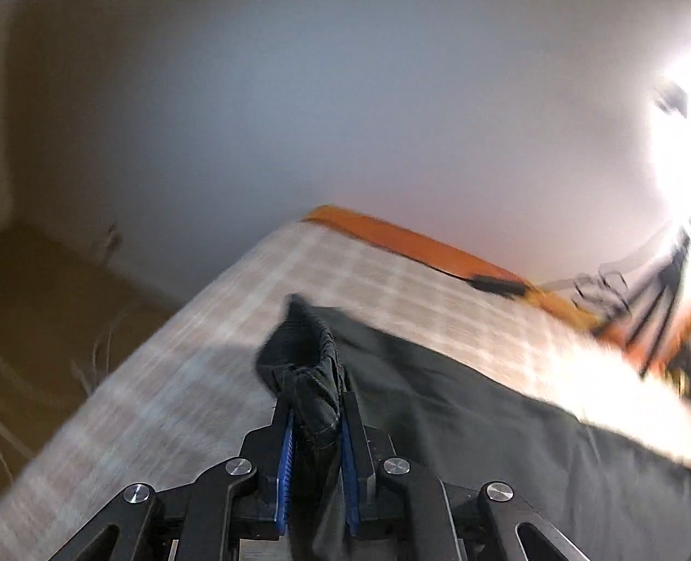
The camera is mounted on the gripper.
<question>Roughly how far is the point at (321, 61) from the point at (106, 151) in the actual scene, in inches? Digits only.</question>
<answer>19.3</answer>
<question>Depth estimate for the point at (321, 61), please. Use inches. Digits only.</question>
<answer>14.2</answer>
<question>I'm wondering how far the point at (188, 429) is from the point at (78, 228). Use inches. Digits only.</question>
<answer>32.9</answer>
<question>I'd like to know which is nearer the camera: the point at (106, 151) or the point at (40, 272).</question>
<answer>point at (106, 151)</answer>
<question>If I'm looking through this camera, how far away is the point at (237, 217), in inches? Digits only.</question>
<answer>20.6</answer>
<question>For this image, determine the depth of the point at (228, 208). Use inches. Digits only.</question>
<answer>20.4</answer>
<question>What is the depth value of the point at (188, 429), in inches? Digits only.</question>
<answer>5.9</answer>
